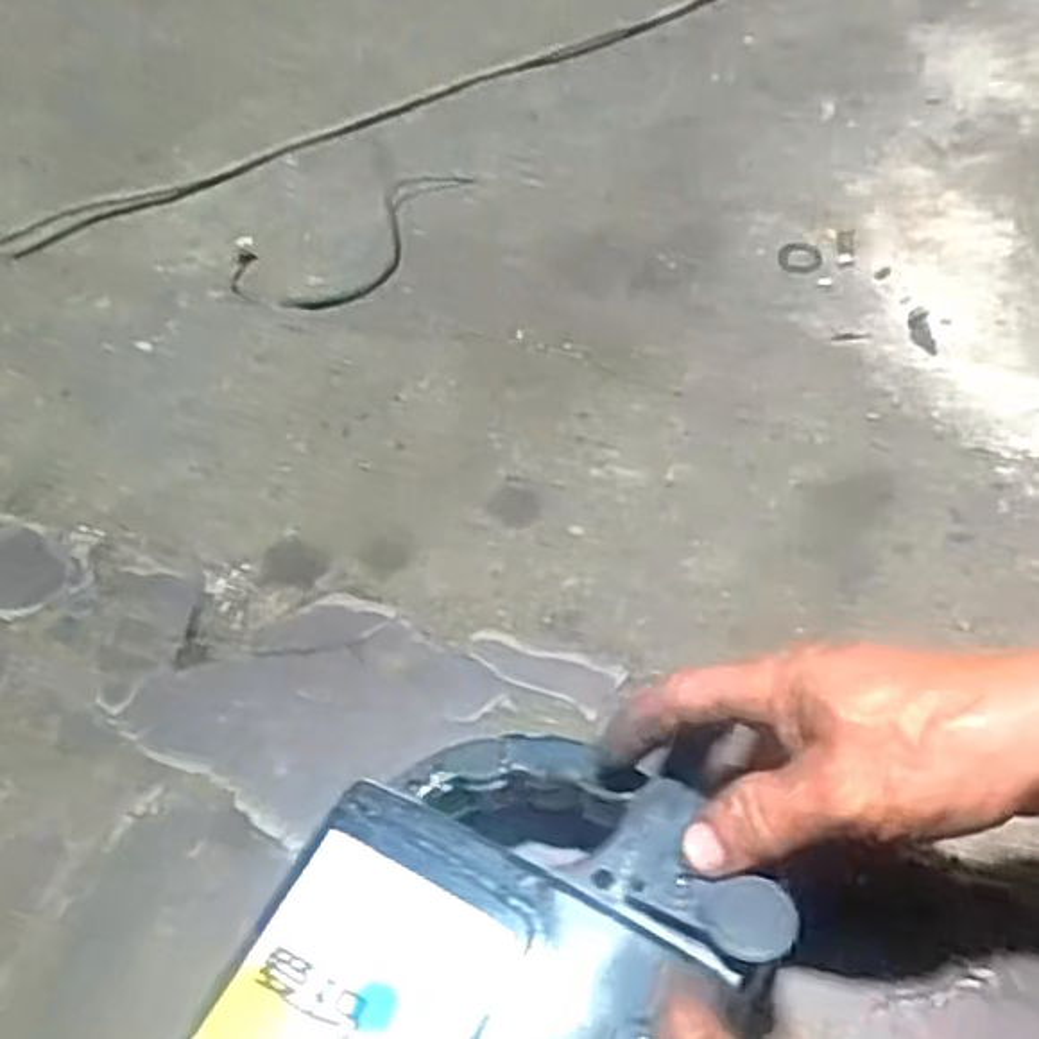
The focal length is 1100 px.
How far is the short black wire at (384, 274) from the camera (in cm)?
76.3
